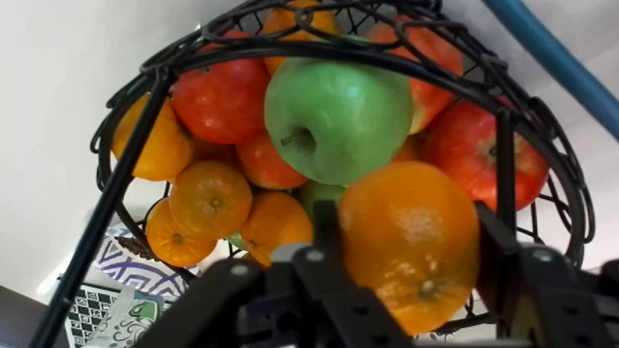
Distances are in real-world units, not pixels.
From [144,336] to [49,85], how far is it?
0.40 meters

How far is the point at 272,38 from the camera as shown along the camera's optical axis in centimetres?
21.7

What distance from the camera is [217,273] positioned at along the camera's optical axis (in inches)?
4.58

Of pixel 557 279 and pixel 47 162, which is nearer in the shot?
pixel 557 279

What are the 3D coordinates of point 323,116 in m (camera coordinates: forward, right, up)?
(0.222, 0.006, 0.026)

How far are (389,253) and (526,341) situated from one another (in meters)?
0.05

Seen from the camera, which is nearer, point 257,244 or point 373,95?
point 373,95

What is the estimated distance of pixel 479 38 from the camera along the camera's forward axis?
1.017 ft

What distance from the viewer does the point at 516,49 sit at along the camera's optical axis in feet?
1.02

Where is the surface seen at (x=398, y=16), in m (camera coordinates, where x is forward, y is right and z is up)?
(0.287, 0.051, 0.091)

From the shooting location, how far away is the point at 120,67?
39.2 cm

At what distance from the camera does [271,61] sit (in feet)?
0.92

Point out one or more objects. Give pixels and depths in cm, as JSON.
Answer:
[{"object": "clementine", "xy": [412, 255], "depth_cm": 13.9}]

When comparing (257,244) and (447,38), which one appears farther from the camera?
(257,244)

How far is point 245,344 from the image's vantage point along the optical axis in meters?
0.12

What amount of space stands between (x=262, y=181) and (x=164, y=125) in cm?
7.5

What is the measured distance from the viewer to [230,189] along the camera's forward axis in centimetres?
32.5

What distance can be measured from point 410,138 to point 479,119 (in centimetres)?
4.1
